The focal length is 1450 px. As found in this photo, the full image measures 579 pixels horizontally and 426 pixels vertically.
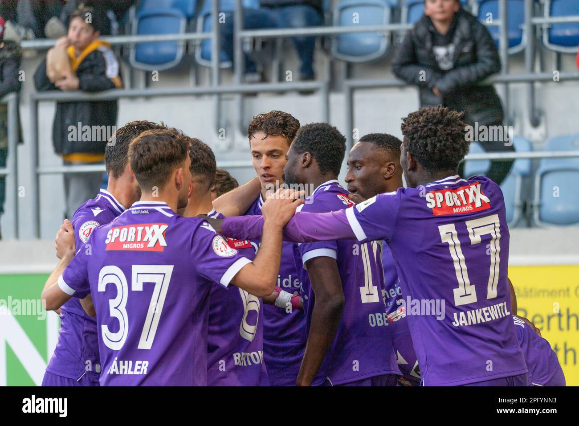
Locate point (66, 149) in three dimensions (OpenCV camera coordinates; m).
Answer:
(-1.88, -0.54, 12.20)

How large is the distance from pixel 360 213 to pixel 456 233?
366 millimetres

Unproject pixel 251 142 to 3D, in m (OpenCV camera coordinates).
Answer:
(-0.19, -0.35, 7.32)

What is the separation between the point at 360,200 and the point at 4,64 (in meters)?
6.90

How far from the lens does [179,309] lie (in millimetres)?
5074

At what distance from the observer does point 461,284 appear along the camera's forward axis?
537cm

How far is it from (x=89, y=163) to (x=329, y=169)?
6.12 meters

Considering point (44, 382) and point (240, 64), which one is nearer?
point (44, 382)

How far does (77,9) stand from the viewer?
13.0 m

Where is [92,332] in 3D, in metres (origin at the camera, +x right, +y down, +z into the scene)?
(-0.86, 0.52, 6.30)

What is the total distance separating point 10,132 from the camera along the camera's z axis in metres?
11.9

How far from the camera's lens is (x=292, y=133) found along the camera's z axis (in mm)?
7273

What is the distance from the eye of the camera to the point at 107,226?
5.32 metres

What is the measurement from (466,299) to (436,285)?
124 mm

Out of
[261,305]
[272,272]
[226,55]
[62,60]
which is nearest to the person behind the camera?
[272,272]

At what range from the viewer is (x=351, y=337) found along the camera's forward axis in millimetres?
6246

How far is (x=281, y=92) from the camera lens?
13.9 metres

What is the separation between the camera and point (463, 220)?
5430 mm

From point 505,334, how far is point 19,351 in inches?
246

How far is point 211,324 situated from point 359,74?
1045cm

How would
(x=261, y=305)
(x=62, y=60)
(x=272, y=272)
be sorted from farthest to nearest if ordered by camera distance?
(x=62, y=60) > (x=261, y=305) > (x=272, y=272)
